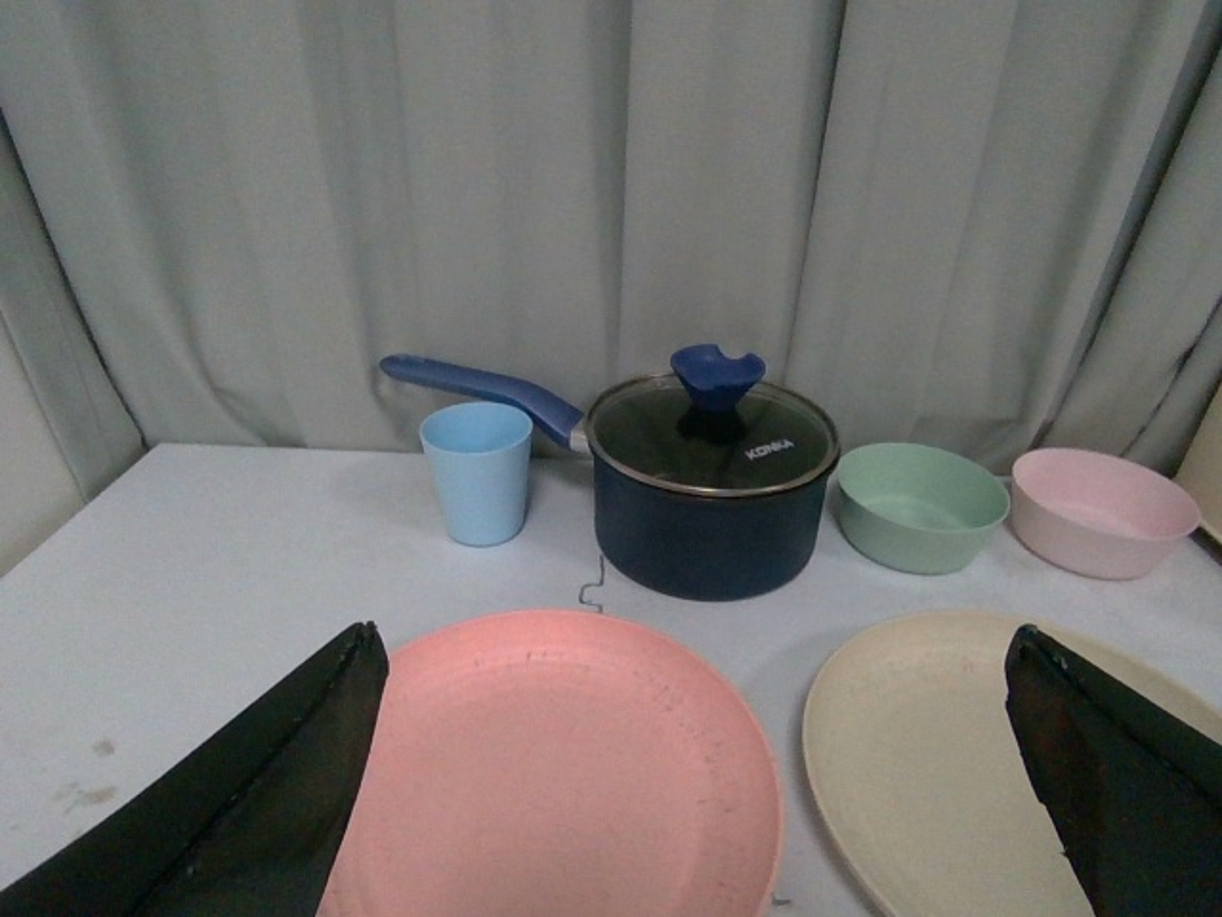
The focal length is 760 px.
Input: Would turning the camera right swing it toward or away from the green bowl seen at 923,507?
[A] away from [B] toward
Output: B
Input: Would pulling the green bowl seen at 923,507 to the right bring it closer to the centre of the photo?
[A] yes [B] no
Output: B
